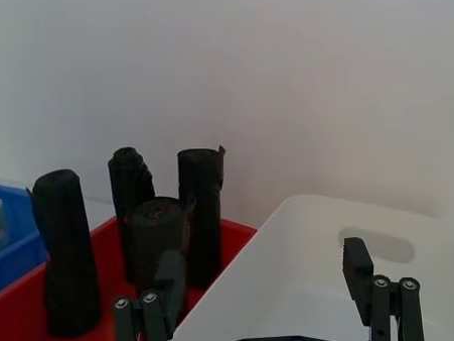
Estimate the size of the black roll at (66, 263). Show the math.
Actual size: about 16.3 cm
Edge pixels: (54, 171), (77, 336)
Size in the image = sqrt((77 - 54)^2 + (336 - 171)^2) = 167 px
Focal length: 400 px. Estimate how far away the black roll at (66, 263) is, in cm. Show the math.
Depth = focal length * actual size / size in the image = 400 * 16.3 / 167 = 39.0 cm
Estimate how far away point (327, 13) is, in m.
0.442
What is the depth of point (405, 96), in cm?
44.1
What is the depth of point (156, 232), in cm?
29.6
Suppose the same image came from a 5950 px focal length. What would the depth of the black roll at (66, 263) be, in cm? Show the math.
Depth = focal length * actual size / size in the image = 5950 * 16.3 / 167 = 580.7 cm
